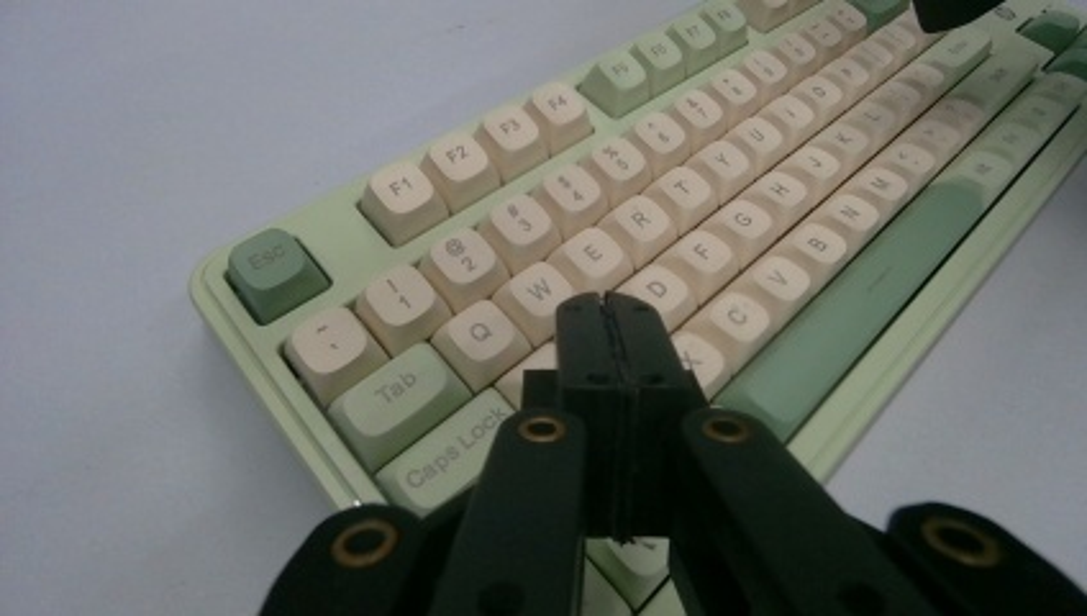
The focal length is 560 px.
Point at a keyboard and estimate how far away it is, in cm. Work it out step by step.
Location: (665, 219)
Endpoints: (191, 294), (1035, 212)
Span in pixels = sqrt((1035 - 191)^2 + (294 - 212)^2) = 848 px
Real span ≈ 25.4 cm
Distance = focal length * real span / span in pixels = 560 * 25.4 / 848 = 16.8 cm
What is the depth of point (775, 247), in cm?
16.1
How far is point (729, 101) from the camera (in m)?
0.184
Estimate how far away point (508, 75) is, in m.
0.241
